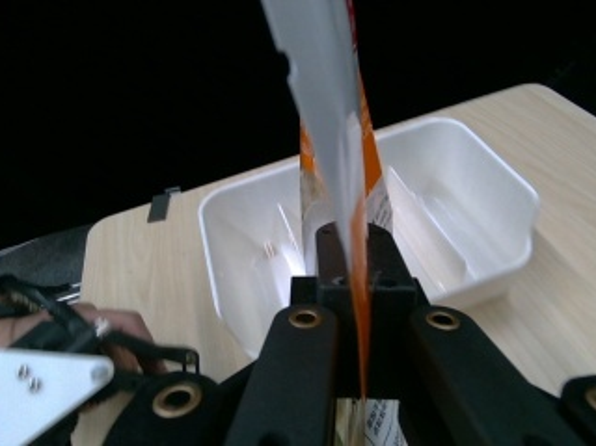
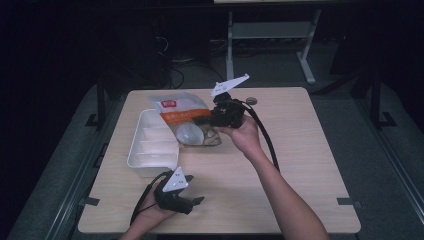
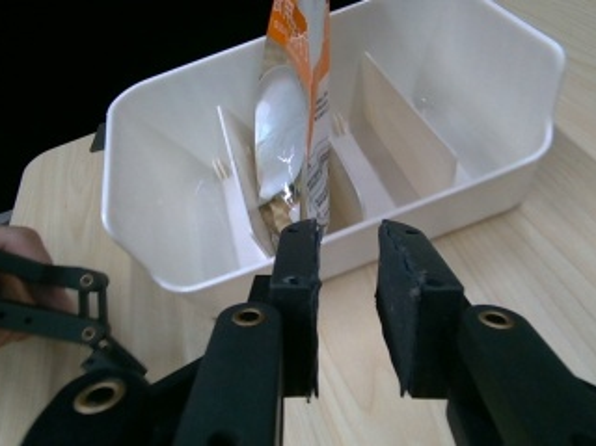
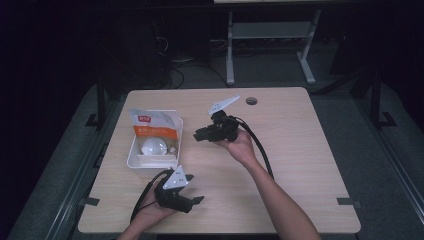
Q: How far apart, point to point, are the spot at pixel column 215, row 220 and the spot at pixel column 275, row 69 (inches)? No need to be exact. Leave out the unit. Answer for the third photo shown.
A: 4
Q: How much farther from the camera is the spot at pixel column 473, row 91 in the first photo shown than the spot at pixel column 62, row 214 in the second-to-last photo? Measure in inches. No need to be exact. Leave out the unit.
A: 34
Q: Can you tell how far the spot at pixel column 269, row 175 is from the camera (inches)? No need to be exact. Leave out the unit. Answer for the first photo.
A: 13
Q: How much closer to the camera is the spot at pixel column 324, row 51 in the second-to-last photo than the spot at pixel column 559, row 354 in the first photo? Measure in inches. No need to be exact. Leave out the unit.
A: 4
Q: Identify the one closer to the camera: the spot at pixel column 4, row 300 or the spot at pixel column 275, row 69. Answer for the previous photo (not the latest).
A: spot at pixel column 4, row 300
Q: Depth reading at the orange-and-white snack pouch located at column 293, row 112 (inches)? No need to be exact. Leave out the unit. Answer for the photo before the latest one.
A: 9
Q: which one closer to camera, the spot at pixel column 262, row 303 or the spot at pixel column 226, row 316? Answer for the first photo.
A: spot at pixel column 226, row 316
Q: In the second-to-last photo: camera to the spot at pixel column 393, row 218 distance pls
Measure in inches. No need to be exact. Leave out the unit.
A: 8
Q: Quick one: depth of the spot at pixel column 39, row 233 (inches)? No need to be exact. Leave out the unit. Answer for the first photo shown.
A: 48
